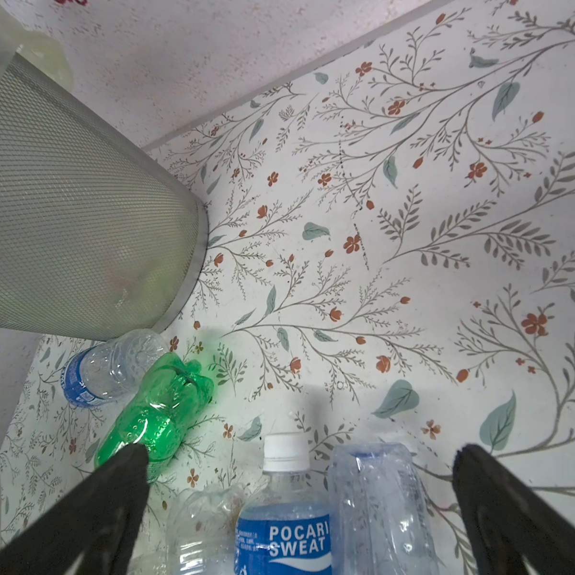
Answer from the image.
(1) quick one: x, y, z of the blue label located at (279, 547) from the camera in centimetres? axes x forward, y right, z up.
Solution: [17.8, -1.3, -13.7]
